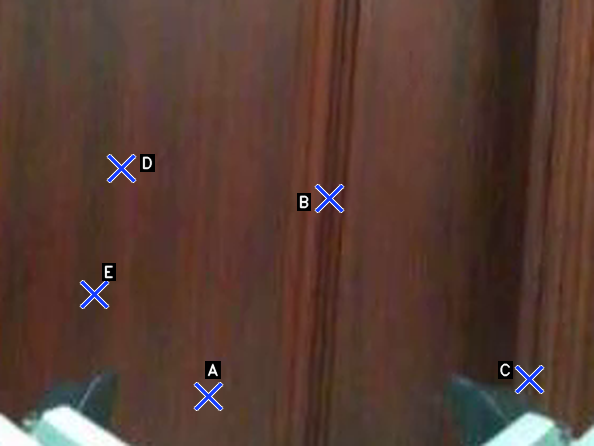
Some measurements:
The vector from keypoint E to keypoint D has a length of eight centimetres.
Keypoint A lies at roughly fifty-eight centimetres from the camera.
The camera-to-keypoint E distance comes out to fifty-seven centimetres.
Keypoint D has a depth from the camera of fifty-seven centimetres.
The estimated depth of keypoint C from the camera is forty-eight centimetres.
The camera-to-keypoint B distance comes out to fifty-eight centimetres.
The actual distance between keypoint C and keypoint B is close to nineteen centimetres.
